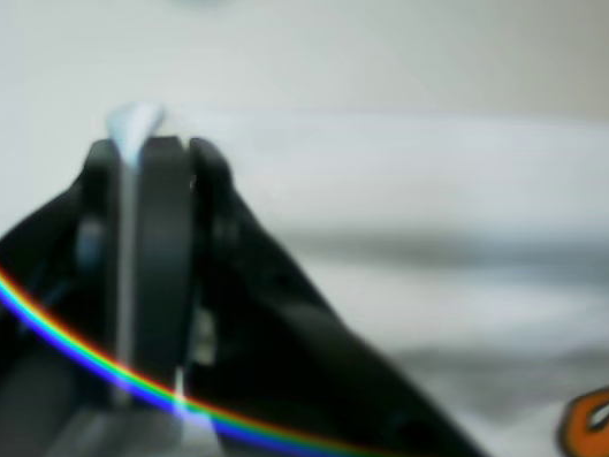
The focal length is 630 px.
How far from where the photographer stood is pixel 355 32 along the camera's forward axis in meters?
0.270

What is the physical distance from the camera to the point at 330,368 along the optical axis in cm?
7.3

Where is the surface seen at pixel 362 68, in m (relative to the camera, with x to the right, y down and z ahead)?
(0.021, -0.065, 0.268)

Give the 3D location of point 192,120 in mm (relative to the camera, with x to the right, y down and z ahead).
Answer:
(-41, -40, 228)

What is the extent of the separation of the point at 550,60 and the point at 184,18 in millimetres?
177

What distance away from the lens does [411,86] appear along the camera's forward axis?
27.9 cm

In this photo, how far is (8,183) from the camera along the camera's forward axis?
19.2 cm

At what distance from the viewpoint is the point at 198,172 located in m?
0.102

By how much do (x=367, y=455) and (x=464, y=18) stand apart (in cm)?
26.9

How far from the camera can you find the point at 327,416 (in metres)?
0.069

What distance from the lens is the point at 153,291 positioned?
0.093 metres

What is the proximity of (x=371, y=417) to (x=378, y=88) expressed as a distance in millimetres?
218

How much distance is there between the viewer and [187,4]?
234 mm

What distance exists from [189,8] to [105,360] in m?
0.176

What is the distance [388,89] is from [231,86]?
7.0 cm

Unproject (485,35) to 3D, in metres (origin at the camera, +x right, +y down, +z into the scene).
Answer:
(0.077, -0.086, 0.303)

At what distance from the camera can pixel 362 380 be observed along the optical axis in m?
0.073
